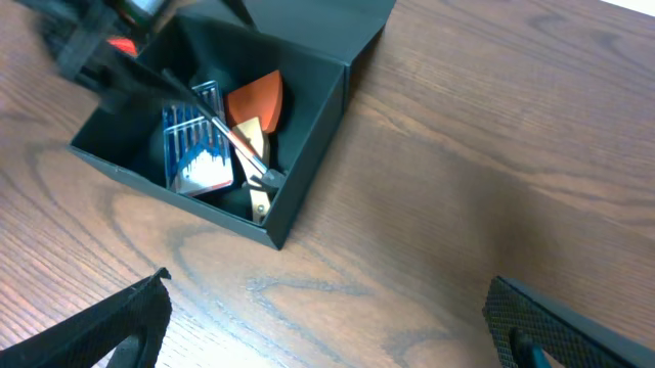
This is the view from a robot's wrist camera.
fingertips to the orange scraper @ column 253, row 101, full move in tool frame pls It needs 8.0 centimeters left, 0.1 centimeters up and 29.5 centimeters forward.
